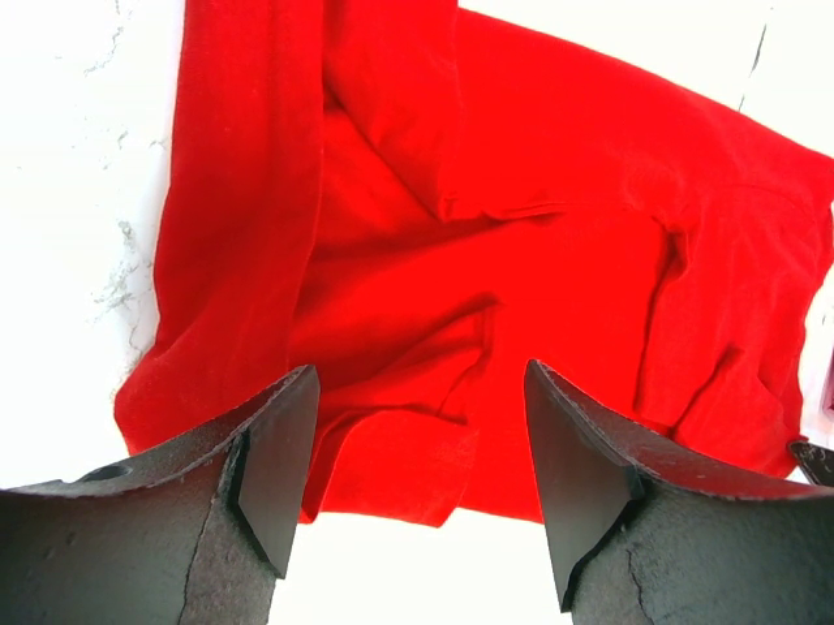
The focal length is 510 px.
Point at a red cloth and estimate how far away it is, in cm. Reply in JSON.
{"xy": [490, 195], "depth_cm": 25.7}
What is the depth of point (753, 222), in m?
0.380
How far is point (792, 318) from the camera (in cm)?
44.3
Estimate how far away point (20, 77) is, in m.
0.161
